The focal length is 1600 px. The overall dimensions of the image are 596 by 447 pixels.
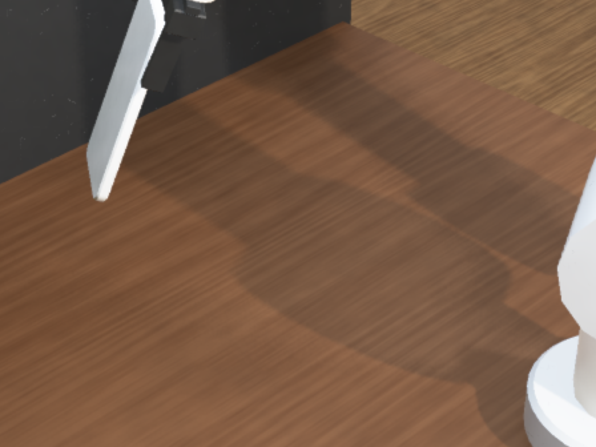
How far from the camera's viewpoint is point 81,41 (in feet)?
4.44

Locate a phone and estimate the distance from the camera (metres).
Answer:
(124, 93), 1.067 metres

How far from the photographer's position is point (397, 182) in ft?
4.46

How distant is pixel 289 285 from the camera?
1235mm

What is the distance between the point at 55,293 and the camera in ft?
4.01

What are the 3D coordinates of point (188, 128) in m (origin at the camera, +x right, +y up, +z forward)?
(-0.098, 0.085, 1.430)

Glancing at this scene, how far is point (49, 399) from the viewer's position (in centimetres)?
111.9

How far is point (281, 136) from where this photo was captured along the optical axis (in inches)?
55.89

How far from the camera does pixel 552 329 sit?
1.19 m

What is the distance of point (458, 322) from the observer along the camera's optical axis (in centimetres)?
119.9
